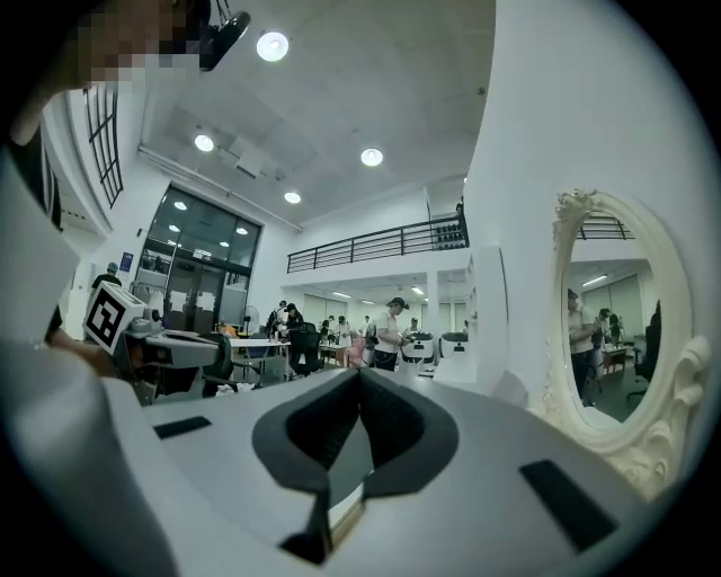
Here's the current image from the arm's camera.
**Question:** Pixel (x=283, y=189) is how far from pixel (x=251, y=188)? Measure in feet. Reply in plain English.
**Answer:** That's roughly 3.6 ft.

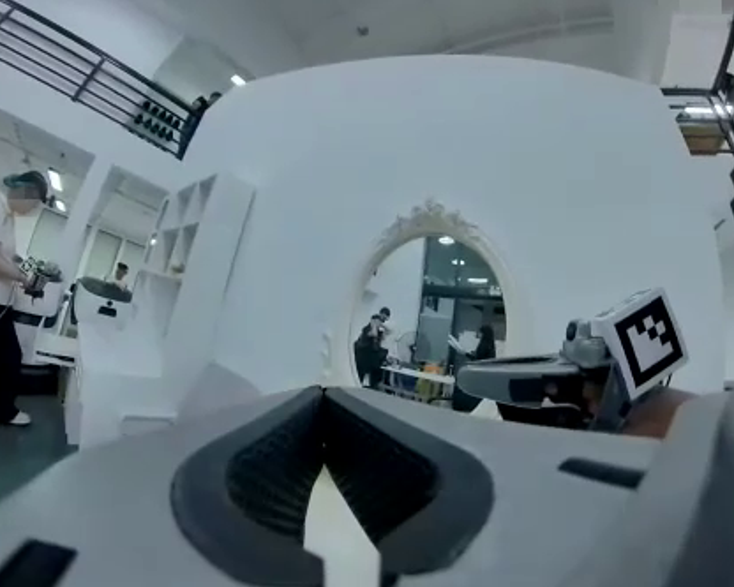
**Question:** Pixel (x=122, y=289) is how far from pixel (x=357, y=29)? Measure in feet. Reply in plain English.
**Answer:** That's roughly 16.7 ft.

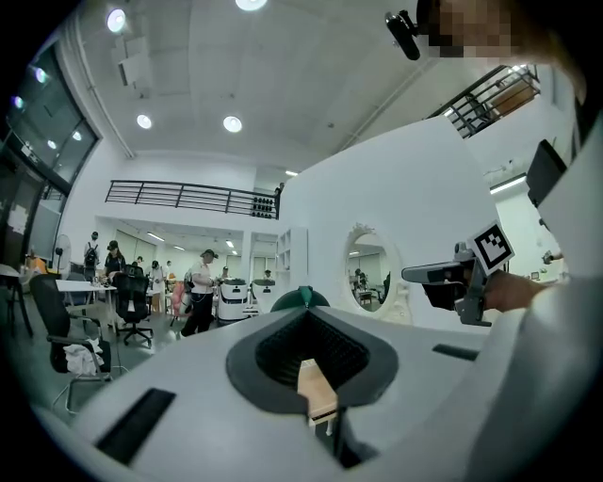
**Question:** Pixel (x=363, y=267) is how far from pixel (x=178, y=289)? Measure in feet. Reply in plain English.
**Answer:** That's roughly 12.0 ft.

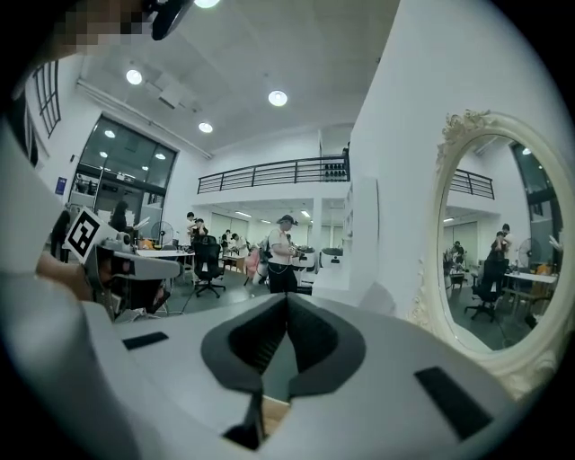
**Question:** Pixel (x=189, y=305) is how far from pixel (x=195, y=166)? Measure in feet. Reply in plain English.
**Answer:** That's roughly 18.6 ft.

